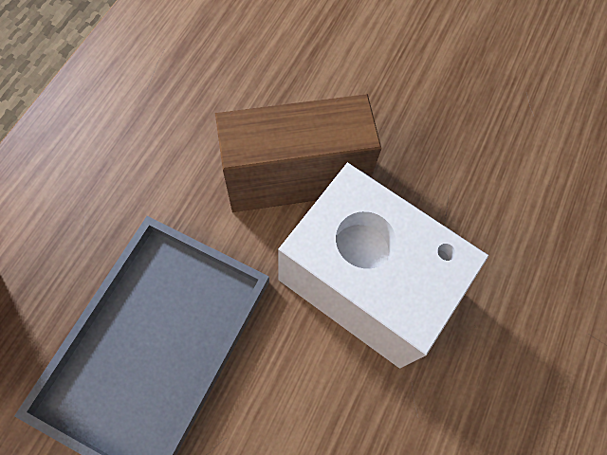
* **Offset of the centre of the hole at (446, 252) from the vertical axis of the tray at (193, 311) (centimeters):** 13.7 cm
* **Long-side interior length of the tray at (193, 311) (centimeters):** 10.0 cm
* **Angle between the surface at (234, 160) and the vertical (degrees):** 90°
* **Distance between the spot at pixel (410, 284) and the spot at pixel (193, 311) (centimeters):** 10.8 cm
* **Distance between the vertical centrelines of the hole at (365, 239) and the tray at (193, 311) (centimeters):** 10.5 cm
